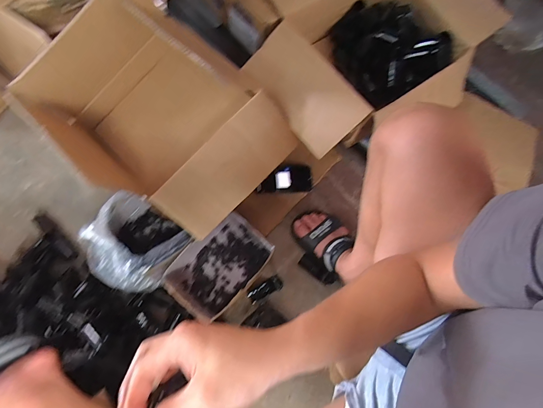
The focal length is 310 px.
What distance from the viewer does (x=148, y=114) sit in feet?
2.365

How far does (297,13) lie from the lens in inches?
40.05

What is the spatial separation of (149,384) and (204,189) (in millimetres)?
415

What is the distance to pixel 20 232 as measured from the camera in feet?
2.420

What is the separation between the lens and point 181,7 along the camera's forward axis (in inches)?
36.68

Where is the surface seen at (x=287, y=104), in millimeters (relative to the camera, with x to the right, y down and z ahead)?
(34, -209, 654)

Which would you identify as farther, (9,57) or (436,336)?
(9,57)

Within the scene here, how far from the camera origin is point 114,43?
25.06 inches

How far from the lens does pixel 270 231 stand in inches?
29.71

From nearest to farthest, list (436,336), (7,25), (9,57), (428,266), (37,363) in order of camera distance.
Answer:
(428,266), (436,336), (37,363), (7,25), (9,57)

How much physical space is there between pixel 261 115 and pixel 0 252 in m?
0.691

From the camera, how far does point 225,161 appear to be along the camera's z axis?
634mm

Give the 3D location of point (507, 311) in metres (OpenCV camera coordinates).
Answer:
(0.204, 0.093, 0.269)

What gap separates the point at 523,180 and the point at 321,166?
1.574 feet

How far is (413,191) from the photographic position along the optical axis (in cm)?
37.8

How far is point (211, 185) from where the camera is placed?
636 millimetres

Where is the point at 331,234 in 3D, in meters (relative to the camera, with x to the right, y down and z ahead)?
(0.140, 0.070, 0.724)

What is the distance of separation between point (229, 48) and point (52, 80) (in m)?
0.421

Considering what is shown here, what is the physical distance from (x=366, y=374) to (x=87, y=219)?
0.716 meters

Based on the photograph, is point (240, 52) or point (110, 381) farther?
point (240, 52)

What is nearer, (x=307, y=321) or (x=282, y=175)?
(x=307, y=321)

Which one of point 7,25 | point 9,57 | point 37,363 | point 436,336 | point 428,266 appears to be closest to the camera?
point 428,266

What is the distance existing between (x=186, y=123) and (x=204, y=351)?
58.8 cm
